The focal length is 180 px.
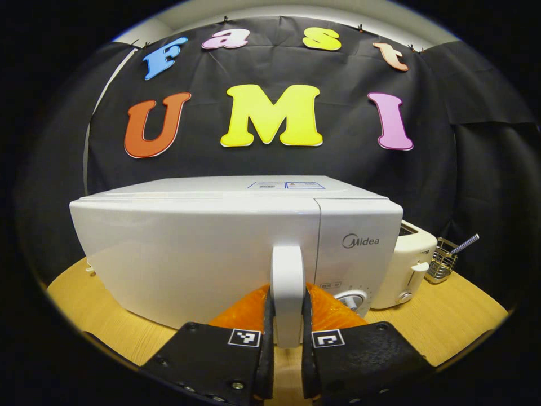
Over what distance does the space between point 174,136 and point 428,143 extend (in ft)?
3.271

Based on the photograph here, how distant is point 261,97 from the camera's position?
0.550 metres

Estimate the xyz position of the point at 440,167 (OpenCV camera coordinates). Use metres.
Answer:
(0.711, -0.182, 0.490)

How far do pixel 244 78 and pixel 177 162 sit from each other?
1.423ft

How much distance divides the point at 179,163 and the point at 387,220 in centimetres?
63.2

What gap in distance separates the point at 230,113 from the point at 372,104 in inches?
21.64

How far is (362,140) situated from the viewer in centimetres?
56.0

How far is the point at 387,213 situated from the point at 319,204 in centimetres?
5.8

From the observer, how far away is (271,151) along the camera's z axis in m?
0.586

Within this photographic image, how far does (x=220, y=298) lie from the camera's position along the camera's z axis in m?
0.148

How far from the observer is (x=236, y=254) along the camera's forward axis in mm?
135

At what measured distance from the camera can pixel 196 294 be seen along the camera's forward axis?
149mm

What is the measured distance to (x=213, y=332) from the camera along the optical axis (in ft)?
0.222

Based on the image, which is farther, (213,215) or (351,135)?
(351,135)

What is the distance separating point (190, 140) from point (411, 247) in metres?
0.686

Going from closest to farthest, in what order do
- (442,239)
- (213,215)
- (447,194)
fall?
1. (213,215)
2. (442,239)
3. (447,194)

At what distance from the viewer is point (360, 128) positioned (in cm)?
55.3

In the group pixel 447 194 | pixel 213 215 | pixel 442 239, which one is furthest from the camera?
pixel 447 194

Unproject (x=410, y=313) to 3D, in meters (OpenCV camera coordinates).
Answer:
(0.247, 0.234, 0.191)

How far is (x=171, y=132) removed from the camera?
542mm

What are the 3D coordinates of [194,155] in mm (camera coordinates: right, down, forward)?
(-267, -185, 568)

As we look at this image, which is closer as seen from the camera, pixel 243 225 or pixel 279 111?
pixel 243 225

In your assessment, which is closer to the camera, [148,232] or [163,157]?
[148,232]
